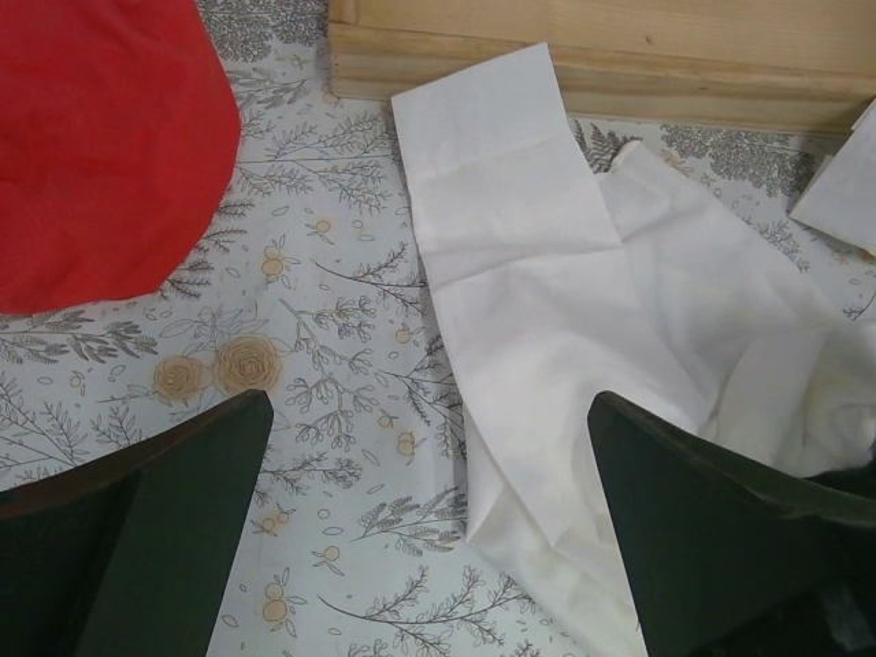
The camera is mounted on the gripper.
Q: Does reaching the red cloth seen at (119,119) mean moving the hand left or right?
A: Left.
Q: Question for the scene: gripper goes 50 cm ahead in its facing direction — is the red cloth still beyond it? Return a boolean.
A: False
